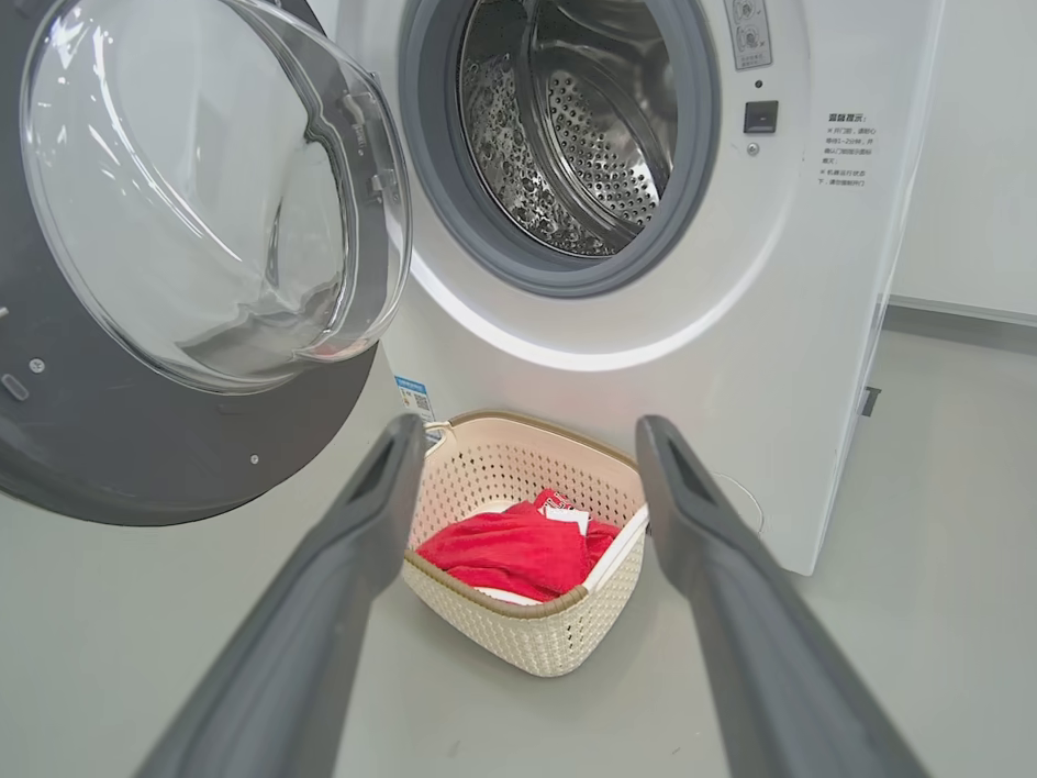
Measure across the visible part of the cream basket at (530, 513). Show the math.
Real size ≈ 26.2 cm
Edges: (505, 660), (546, 425)
Size in pixels = √((546 - 505)² + (660 - 425)²) = 239 px
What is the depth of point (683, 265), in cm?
47.1
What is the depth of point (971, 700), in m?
0.459
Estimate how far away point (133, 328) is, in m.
0.305
